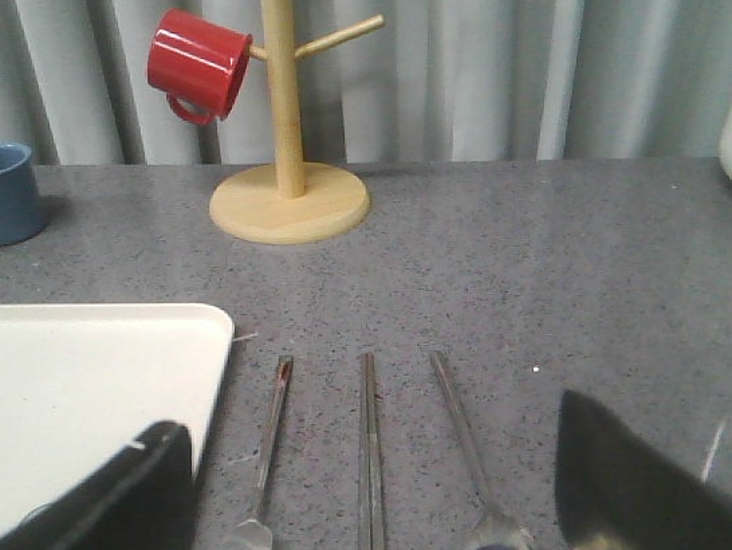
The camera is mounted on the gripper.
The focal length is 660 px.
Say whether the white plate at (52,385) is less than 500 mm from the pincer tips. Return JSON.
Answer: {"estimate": true}
